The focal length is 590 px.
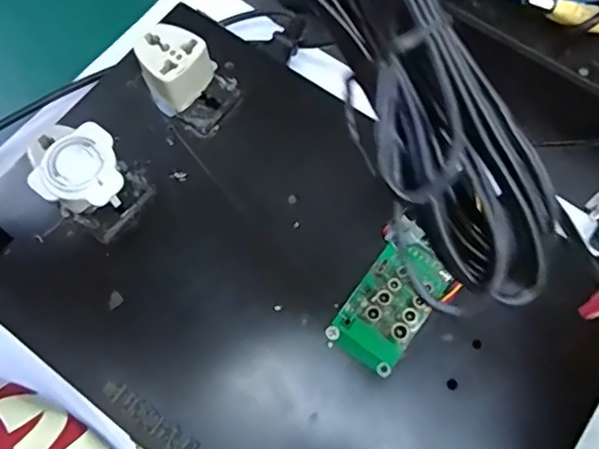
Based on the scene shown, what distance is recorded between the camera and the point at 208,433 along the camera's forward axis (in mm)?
303

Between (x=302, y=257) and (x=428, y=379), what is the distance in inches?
3.71

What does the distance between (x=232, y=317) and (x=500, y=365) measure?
145 mm

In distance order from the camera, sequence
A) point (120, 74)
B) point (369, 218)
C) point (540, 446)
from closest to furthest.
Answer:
point (540, 446) → point (369, 218) → point (120, 74)

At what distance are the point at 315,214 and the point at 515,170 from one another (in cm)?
23.7

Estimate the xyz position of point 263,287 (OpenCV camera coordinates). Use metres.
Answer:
(-0.020, 0.035, 0.331)

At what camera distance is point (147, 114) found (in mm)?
371

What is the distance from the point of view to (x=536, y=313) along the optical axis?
1.019 ft

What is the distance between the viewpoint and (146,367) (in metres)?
0.316

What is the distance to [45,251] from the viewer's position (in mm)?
341

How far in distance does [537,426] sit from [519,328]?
0.049 meters

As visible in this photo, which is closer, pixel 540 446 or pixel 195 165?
pixel 540 446

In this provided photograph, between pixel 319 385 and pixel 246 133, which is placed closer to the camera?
pixel 319 385

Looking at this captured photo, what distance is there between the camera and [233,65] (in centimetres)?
38.4

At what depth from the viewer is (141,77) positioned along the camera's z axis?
37.6 centimetres

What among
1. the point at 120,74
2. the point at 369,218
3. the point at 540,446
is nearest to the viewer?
the point at 540,446

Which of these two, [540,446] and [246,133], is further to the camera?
[246,133]

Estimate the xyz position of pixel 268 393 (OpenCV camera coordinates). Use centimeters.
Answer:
(-1.6, 8.8, 30.9)

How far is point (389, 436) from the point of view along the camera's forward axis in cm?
29.9

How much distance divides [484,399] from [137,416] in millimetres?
180

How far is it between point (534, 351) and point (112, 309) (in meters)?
0.228

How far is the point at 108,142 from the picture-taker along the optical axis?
323 mm

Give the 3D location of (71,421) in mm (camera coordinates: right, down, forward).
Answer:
(-117, 101, 302)
